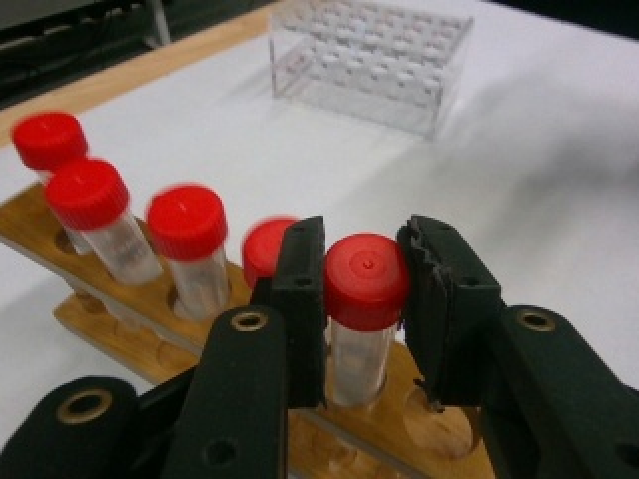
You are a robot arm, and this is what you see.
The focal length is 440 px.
The depth at pixel (546, 360) is 2.3 inches.
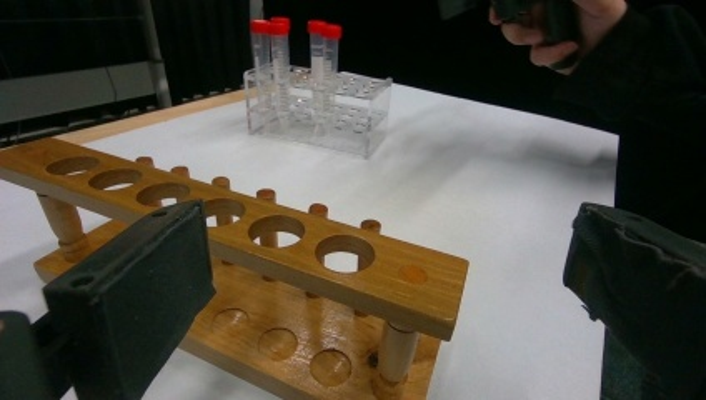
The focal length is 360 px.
The depth at pixel (561, 180) is 15.4 inches.
